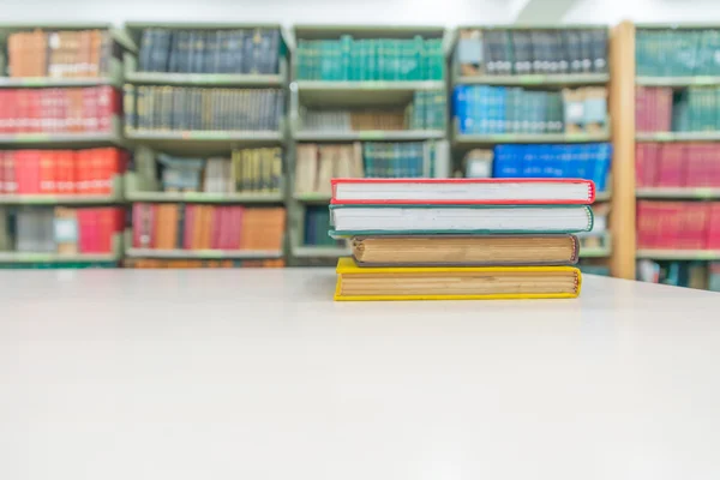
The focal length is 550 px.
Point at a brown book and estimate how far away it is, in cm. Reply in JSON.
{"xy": [466, 250], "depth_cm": 39.2}
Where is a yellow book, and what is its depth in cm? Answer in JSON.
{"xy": [455, 281], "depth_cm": 39.5}
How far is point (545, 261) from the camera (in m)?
0.392
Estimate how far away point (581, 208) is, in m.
0.396
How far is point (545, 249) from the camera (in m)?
0.393
